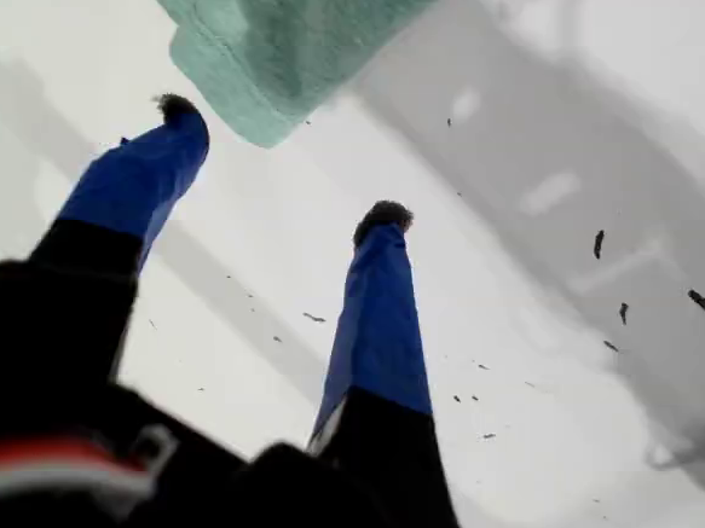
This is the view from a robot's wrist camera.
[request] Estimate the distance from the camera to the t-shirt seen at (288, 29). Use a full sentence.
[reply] The distance from the camera to the t-shirt seen at (288, 29) is 17.8 cm.
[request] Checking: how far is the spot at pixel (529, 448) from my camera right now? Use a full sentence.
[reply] Seen from the camera, the spot at pixel (529, 448) lies at a depth of 26.2 cm.
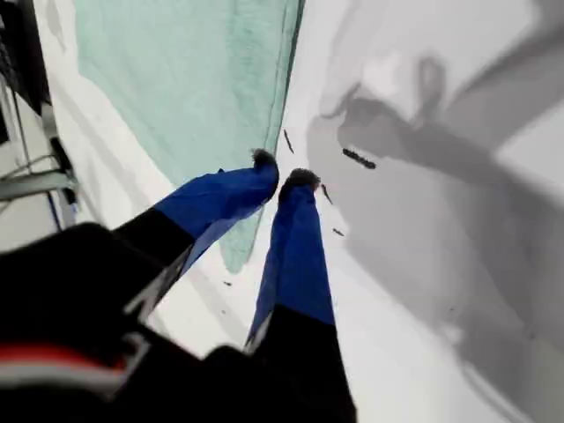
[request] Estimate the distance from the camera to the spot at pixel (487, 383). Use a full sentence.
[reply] The distance from the camera to the spot at pixel (487, 383) is 13.0 cm.
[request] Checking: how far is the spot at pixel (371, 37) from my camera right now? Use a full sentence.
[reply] Seen from the camera, the spot at pixel (371, 37) lies at a depth of 12.9 cm.
